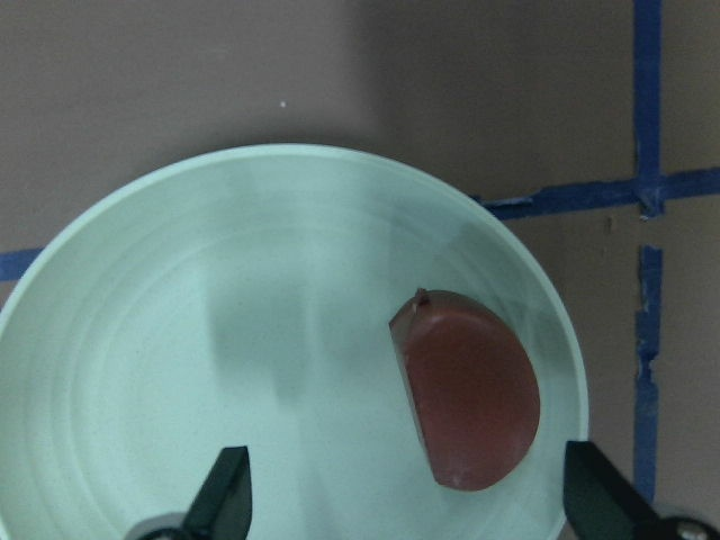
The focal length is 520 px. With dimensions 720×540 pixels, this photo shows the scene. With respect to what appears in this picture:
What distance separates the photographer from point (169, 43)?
0.545 feet

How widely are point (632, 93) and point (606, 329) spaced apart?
86mm

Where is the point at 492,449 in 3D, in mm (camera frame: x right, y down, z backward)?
(40, 55, -162)

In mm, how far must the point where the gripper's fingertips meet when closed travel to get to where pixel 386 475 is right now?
47

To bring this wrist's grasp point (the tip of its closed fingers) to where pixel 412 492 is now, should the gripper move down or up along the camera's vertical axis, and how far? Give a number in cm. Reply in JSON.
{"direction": "down", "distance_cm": 2.9}

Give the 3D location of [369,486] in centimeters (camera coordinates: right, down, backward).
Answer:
(0.3, 8.3, -20.2)

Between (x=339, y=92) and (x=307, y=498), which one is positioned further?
(x=307, y=498)

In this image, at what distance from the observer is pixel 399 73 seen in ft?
0.570

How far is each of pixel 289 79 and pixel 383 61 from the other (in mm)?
31

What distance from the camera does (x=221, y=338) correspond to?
0.185 metres

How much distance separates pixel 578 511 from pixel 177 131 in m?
0.165

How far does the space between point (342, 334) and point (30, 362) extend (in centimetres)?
10.2

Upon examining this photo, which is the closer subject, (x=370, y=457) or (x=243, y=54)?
(x=243, y=54)

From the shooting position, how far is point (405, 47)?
172 millimetres

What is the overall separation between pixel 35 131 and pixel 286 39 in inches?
3.41

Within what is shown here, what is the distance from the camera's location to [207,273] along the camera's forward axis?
17.9 centimetres

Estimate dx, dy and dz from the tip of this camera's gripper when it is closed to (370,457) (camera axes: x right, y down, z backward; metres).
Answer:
(-0.010, 0.013, -0.039)

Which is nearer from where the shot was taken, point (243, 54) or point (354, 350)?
point (243, 54)

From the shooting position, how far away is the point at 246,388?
0.621 feet

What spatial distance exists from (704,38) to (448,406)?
0.153m

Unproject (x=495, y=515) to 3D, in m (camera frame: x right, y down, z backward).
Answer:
(0.051, 0.093, -0.200)

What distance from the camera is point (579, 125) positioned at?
0.182m

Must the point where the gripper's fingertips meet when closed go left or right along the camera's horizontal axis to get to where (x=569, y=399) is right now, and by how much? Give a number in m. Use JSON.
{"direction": "right", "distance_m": 0.058}

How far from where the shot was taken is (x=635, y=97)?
181 millimetres

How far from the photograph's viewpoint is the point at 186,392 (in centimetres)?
18.8
